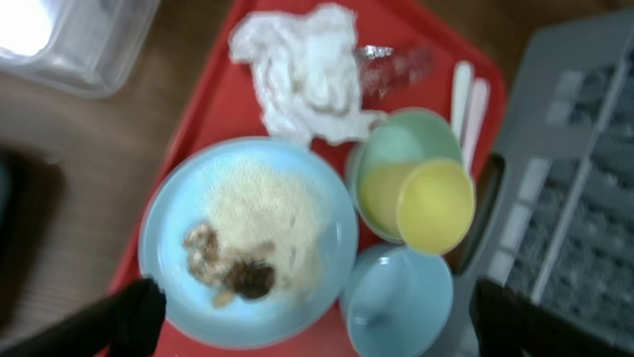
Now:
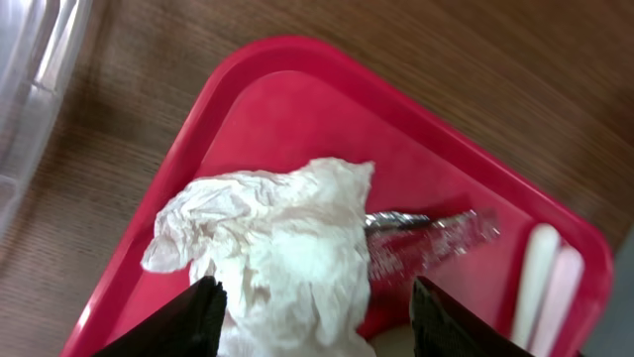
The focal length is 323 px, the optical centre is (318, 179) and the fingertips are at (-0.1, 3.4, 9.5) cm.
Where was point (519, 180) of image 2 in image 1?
[445, 26]
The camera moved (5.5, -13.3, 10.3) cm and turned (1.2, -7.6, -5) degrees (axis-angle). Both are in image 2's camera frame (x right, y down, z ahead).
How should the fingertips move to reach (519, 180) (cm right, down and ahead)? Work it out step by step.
In image 1: (445, 26)
Lens distortion: small
With the camera's turn undone = (445, 26) rotated by (-1.2, 7.6, 5) degrees = (510, 38)
Parallax in y = 38 - 180 = -142 px
Pixels from centre = 38 - 179 = -141 px
Depth = (focal length · move down - pixels from centre · move ahead) / parallax = (323 · (-13.3) - (-141) · 10.3) / (-142) = (-4295.9 - (-1452.3)) / (-142) = -2843.6 / (-142) = 20.0 cm
Right of the camera ≈ 12.6 cm
Down from the camera ≈ 0.1 cm
From the fingertips = (right, down, depth) - fingertips = (12.6, 0.1, 20.0) - (-0.1, 3.4, 9.5) = (12.7, -3.3, 10.5) cm
Between the fingers? no
